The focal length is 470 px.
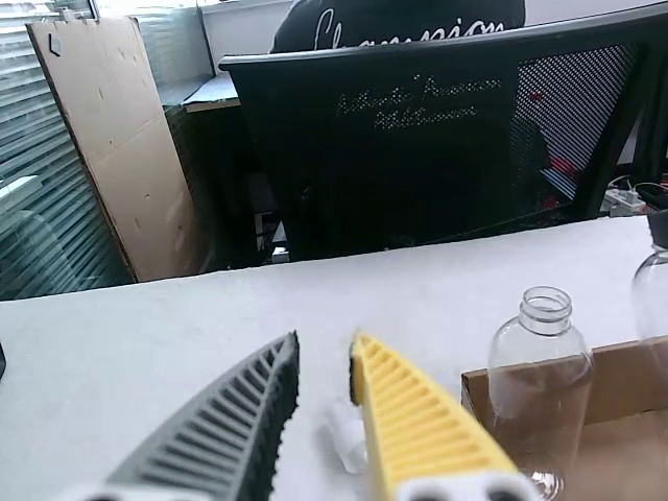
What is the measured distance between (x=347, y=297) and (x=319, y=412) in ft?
0.414

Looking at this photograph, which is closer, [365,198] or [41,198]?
[365,198]

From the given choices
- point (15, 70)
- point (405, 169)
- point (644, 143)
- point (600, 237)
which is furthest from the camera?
point (644, 143)

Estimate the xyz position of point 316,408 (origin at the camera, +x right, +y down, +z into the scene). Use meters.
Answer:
(-0.012, 0.101, 0.307)

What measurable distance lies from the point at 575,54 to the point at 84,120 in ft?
3.086

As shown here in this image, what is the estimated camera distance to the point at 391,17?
602 millimetres

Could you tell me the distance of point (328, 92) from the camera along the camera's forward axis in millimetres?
512

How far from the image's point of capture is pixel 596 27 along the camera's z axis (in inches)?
17.16

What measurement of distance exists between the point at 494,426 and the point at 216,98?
162.8cm

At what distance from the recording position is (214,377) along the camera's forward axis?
346 mm

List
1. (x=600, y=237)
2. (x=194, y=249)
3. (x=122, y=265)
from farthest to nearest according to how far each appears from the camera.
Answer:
(x=194, y=249)
(x=122, y=265)
(x=600, y=237)

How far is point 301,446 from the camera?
0.283 meters

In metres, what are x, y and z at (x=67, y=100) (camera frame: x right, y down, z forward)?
(-0.539, -0.306, 0.954)

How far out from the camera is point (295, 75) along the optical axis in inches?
19.66

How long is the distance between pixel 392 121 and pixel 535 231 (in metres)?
0.199

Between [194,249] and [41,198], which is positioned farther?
[194,249]

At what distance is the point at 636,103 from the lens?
0.538 metres

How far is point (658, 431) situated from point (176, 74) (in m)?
1.743

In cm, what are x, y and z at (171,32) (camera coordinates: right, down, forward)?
(-56.9, -76.7, 165.3)

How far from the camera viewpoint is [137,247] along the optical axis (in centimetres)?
115.6

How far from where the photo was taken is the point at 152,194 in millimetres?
1275

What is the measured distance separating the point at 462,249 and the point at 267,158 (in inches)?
11.70
